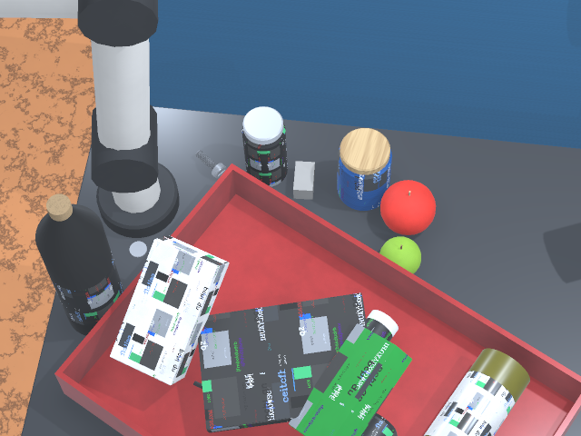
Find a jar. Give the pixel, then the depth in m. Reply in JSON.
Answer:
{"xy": [265, 145], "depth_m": 1.888}

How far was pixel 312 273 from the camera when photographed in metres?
1.92

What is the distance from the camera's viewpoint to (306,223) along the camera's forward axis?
6.264 feet

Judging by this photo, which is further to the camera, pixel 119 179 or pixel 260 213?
pixel 260 213

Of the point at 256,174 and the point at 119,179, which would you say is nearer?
the point at 119,179

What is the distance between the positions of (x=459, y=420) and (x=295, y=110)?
0.78 m

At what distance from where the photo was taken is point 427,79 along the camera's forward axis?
2193mm

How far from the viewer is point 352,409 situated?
170.1cm

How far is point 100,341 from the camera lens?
183.4 centimetres

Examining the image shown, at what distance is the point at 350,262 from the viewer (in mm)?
1919

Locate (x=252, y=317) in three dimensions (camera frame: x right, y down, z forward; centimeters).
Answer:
(-5.1, 13.6, 180.4)

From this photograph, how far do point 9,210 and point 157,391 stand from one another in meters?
1.28

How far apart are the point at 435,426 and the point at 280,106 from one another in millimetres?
781

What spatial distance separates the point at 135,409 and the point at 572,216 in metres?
0.70

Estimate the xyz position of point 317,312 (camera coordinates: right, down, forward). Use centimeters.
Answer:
(3.6, 12.9, 179.5)

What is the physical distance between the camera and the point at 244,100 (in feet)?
7.62

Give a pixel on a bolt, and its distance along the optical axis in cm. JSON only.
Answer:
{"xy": [211, 164], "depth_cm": 199.5}

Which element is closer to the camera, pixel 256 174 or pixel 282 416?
pixel 282 416

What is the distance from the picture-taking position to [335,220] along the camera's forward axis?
1.96 m
